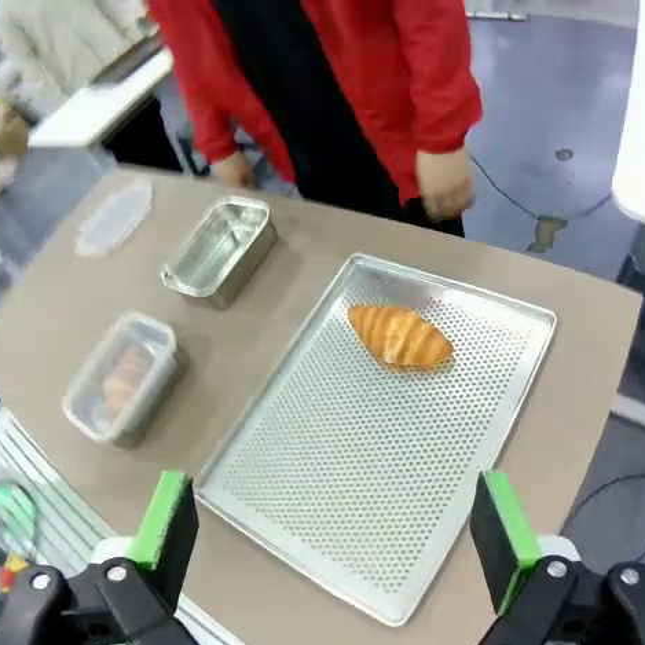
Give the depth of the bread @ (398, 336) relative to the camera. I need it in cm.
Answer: 58.7 cm
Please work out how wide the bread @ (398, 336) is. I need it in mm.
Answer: 73 mm
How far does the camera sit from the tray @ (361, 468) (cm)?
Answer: 55.9 cm
